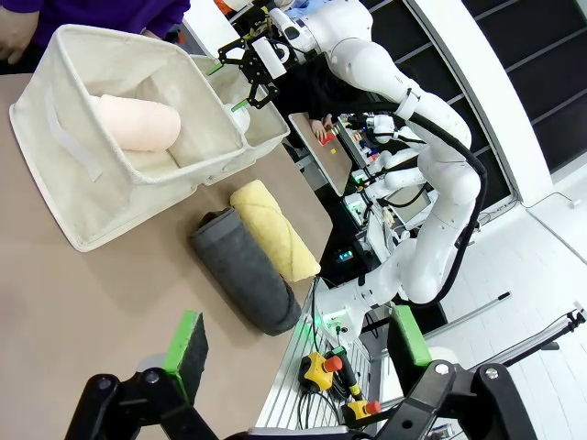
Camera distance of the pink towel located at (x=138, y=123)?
Approx. 1.4 feet
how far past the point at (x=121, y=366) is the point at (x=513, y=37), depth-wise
Approx. 9.8 feet
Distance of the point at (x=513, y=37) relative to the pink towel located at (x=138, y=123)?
Approx. 16.1 feet
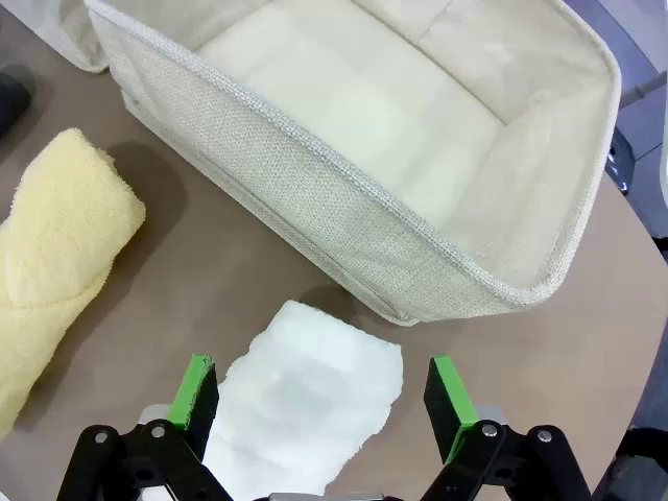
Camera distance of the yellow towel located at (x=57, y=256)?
Approx. 0.5 feet
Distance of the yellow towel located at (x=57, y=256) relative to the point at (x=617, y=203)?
Approx. 1.6 feet
